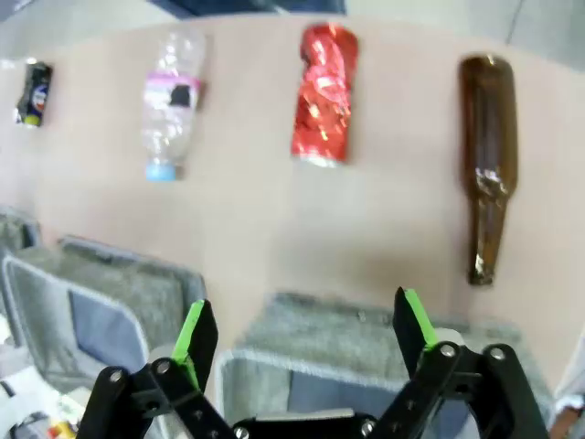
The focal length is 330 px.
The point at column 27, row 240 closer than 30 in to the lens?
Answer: Yes.
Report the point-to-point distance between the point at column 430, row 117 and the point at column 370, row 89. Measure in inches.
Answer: Approx. 2.4 in.
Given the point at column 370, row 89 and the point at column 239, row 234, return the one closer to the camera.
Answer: The point at column 370, row 89.
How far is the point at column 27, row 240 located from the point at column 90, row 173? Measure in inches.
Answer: Approx. 8.1 in.
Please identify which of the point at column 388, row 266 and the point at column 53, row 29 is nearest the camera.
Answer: The point at column 388, row 266.
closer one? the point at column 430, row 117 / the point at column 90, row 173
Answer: The point at column 430, row 117.
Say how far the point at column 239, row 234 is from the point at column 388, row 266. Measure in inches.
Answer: Approx. 6.1 in.
